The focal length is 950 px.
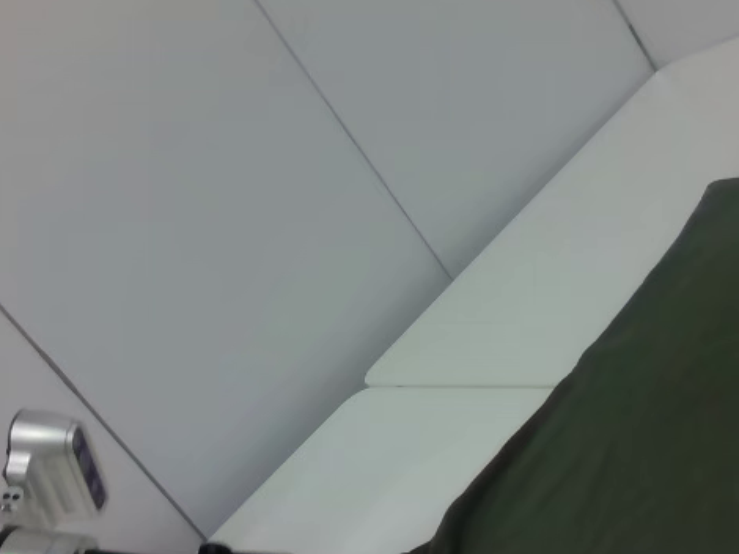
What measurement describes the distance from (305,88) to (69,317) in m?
0.34

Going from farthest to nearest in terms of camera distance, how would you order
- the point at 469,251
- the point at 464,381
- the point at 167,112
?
the point at 469,251 > the point at 167,112 > the point at 464,381

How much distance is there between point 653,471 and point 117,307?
0.54 meters

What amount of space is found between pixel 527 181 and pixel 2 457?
65.1cm

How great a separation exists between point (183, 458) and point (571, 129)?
0.60m

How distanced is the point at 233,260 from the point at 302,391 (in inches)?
6.12

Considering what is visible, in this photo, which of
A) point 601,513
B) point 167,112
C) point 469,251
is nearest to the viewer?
point 601,513

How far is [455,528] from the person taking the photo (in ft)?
2.03

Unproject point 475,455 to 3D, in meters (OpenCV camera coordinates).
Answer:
(0.077, 0.129, 0.691)

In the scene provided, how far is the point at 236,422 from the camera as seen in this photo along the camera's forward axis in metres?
0.95

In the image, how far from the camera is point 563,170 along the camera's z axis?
1125 mm

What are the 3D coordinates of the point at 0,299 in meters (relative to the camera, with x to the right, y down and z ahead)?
(-0.330, 0.020, 0.844)

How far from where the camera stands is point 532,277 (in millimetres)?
908

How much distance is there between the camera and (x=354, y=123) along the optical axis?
102.3cm

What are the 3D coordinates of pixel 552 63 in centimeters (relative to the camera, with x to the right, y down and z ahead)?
(21.4, -24.9, 113.7)

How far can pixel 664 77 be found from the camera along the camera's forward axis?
1.16 meters

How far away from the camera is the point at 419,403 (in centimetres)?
83.1

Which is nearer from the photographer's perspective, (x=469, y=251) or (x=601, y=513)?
(x=601, y=513)

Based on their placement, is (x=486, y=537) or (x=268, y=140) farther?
(x=268, y=140)

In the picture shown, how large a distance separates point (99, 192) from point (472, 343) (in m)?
0.37

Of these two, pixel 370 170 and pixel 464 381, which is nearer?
pixel 464 381

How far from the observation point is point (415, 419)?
80.7 cm

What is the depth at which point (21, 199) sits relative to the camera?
85.3cm
